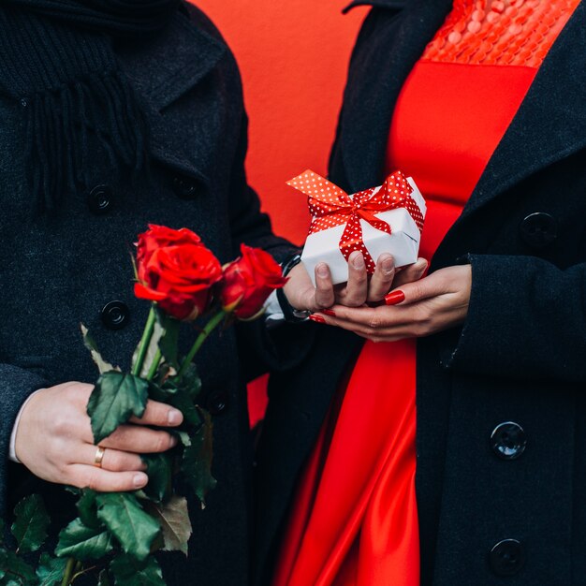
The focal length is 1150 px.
The red rose at (x=176, y=271) width in m? 0.061
What depth does the camera see the green leaf at (x=199, y=460) at in m? 0.910
Which is farther away in this picture, the white gift box at (x=372, y=241) or the red rose at (x=176, y=271)? white gift box
What's the camera depth reading for the polka dot ribbon at (x=355, y=208) in m? 1.051
Whats the length of the white gift box at (x=372, y=241)
[m] 0.116
What is the true length of the green leaf at (x=199, y=460), not its size in pixels in m? 0.076
